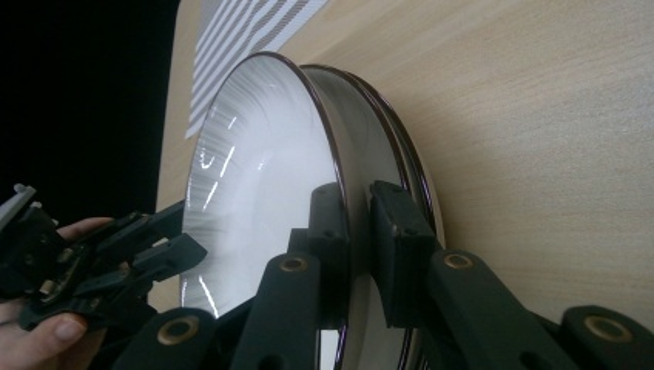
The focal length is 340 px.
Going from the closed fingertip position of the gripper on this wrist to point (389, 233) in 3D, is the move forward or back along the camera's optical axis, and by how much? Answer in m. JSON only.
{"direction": "back", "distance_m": 0.038}

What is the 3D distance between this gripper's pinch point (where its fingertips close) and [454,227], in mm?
46

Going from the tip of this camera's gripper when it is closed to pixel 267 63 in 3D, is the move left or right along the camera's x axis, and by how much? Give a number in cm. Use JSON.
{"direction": "left", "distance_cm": 3.8}

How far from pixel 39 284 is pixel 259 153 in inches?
6.72

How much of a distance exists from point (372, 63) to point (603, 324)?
0.509ft

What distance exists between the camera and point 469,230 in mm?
125

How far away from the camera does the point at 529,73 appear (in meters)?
0.114

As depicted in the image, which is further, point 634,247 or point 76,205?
point 76,205

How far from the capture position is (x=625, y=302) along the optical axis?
8.8cm

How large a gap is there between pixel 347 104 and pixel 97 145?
1.493 m

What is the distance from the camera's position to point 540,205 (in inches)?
4.22

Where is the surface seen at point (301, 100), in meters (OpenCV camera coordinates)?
(-0.013, -0.043, 0.171)

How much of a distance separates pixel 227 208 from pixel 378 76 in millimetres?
130

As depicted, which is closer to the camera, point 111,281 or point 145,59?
point 111,281

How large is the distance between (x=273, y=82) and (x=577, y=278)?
150 millimetres

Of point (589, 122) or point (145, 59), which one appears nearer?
point (589, 122)

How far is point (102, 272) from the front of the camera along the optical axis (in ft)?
0.801

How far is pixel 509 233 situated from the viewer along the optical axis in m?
0.114

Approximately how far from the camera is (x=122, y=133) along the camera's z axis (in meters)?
1.362

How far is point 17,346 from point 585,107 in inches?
12.09

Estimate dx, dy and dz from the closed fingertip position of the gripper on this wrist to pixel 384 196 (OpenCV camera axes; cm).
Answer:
(0.6, -0.4, -2.6)

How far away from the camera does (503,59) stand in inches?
4.80

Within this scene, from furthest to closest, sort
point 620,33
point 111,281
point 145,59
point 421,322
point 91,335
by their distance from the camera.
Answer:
point 145,59
point 91,335
point 111,281
point 620,33
point 421,322

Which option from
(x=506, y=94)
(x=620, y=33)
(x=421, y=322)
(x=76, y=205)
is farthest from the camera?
(x=76, y=205)

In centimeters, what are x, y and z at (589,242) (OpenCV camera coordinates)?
(7.6, 1.7, 9.6)

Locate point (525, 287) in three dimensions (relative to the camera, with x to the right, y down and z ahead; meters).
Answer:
(0.064, 0.033, 0.108)

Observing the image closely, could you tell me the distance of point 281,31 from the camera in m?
0.276
